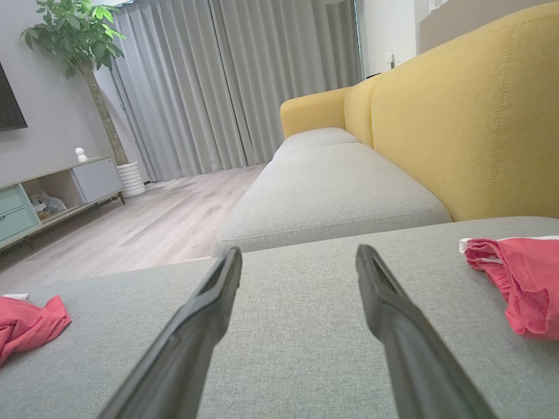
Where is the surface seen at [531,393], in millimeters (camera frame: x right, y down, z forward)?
(168, 122, 167)

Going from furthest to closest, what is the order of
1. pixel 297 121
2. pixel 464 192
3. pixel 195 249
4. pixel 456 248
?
pixel 297 121, pixel 195 249, pixel 464 192, pixel 456 248

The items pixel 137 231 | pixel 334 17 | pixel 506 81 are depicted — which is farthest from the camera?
pixel 334 17

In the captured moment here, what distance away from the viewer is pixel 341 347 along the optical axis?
0.234m

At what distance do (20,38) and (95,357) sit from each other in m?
3.480

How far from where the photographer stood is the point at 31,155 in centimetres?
250.8

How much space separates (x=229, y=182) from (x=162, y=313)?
2751mm

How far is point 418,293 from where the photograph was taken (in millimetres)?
279

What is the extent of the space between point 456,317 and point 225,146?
3773 millimetres

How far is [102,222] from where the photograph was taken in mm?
2511

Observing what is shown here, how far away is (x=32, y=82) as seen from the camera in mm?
2633

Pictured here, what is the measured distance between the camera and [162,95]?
368.8cm

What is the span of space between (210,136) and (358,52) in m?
2.013

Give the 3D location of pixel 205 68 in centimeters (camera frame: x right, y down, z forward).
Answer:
(-86.8, -164.6, 354.7)

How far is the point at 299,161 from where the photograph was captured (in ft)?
3.969

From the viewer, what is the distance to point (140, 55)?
3.577 m

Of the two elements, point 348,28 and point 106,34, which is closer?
point 106,34

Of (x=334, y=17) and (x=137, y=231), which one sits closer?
(x=137, y=231)

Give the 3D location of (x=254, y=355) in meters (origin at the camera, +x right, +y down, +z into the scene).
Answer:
(-0.022, 0.129, 0.244)

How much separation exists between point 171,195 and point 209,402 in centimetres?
294.4

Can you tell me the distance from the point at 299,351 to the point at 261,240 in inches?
16.21

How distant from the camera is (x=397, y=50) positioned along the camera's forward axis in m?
1.911
